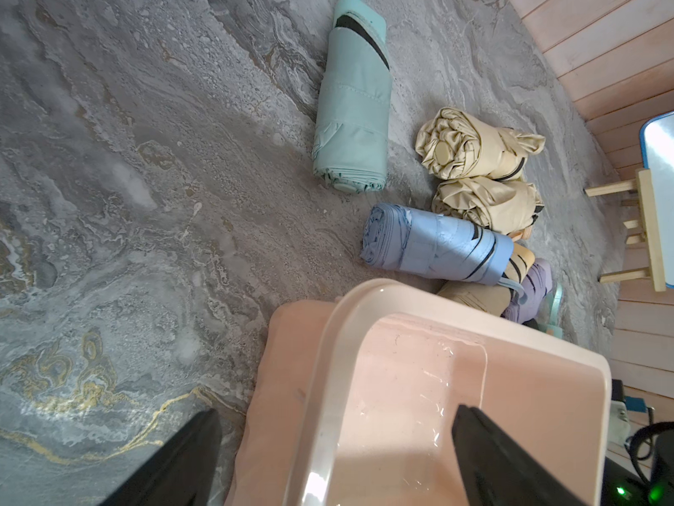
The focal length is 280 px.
Which one is more in the foreground, the point at (565, 104) or the point at (559, 473)?
=> The point at (559, 473).
Length of the straight line joining the point at (268, 210) and the point at (580, 267)?
=> About 60.8 cm.
Which is farther from the spot the photo was taken from, the point at (268, 210) or the point at (477, 52)?
=> The point at (477, 52).
